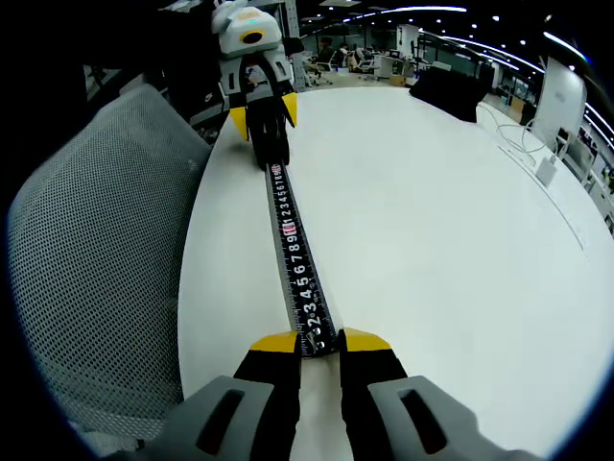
### What's the camera's distance to the blade at (293, 254) (centimetres)? Reply in plain English.
About 16.0 cm.

### Tell me how far into the scene pixel (424, 336) sits, measured from the camera. In centimetres, please. Reply in plain English.
Roughly 11.5 cm from the viewpoint.

### depth from camera for pixel (192, 301)
In centimetres, please. Reply in plain English.
It's about 14.8 cm away.

### i need the depth for pixel (435, 115)
In centimetres, please. Reply in plain English.
35.8 cm, roughly.

### Let me know the depth of pixel (215, 375). In centimetres, please. Reply in plain English.
Roughly 11.0 cm from the viewpoint.

### I'm checking: pixel (306, 244) further than 8.9 cm from the camera? Answer yes or no.
Yes.

### which is deeper pixel (338, 84) or pixel (358, 228)
Reply in plain English.
That would be pixel (338, 84).

### What's the 3D distance pixel (424, 336) to the blade at (293, 254) (centimetres)? Reply in plain English.
It comes to 11.8 cm.

